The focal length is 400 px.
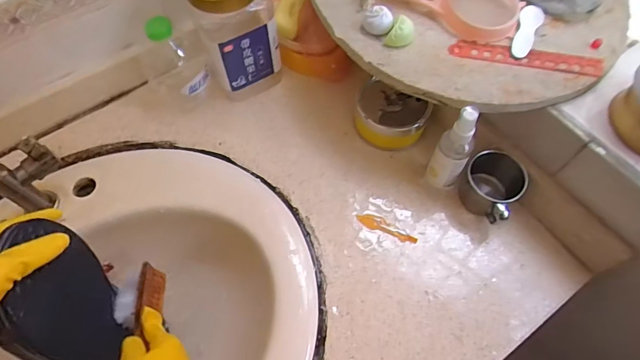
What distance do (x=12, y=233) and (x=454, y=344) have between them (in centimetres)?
44.6

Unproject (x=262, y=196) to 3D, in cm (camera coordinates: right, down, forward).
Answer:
(-7.4, 2.1, 51.7)

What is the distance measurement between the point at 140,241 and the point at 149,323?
177mm

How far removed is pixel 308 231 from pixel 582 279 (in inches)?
12.94

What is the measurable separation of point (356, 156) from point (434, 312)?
0.726ft

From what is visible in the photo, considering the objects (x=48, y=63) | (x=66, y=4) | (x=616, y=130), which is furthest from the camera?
(x=48, y=63)

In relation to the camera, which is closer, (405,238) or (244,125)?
(405,238)

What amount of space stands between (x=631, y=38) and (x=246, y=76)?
48.2 cm

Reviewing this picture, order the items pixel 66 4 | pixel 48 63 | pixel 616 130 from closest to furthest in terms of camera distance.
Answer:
pixel 616 130, pixel 66 4, pixel 48 63

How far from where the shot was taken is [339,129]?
1.880ft

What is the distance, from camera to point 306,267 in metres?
0.477

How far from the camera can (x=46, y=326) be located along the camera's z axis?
0.417 m

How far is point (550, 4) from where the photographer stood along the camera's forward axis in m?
0.465

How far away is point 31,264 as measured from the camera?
33.8cm

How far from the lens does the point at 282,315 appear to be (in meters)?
0.447

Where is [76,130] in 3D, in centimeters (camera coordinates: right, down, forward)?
(-35.3, -7.2, 58.2)

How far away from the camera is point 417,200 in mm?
524

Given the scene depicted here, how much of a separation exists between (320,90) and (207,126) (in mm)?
173

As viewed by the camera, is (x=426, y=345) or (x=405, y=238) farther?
(x=405, y=238)

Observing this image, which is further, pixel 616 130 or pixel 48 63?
pixel 48 63

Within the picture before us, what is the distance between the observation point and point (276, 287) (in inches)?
18.05

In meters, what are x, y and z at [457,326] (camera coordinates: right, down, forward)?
(0.154, 0.164, 0.449)

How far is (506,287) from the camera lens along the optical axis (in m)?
0.465
